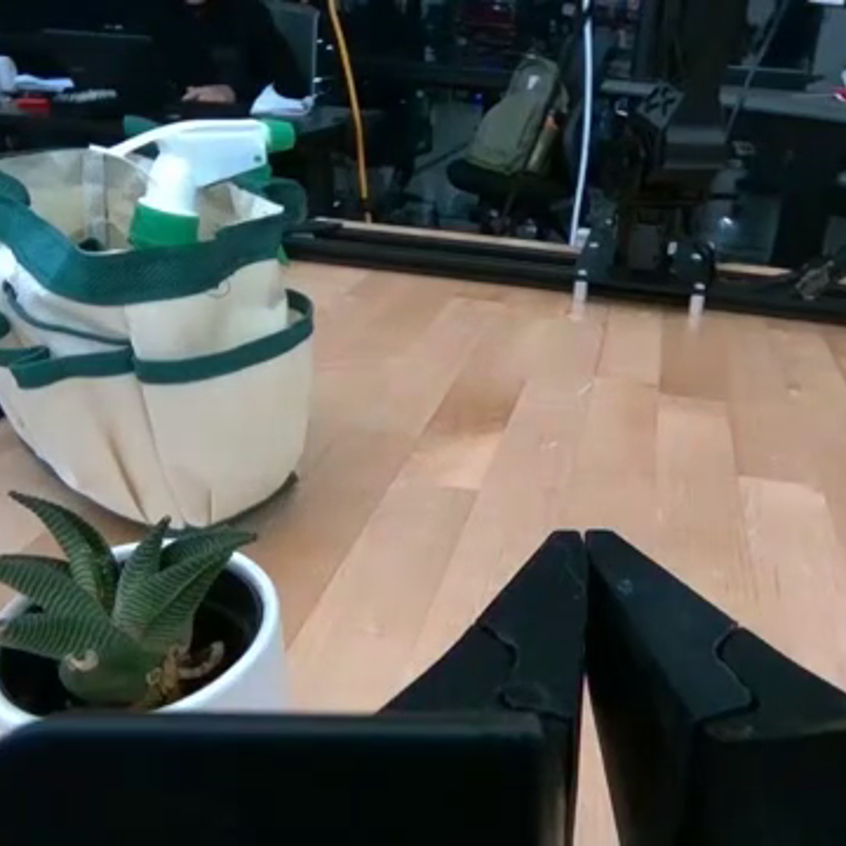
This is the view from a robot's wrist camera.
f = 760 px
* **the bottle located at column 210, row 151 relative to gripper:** 13 centimetres left, 6 centimetres up, 22 centimetres forward
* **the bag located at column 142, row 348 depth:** 28 centimetres
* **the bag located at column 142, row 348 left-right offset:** 14 centimetres left
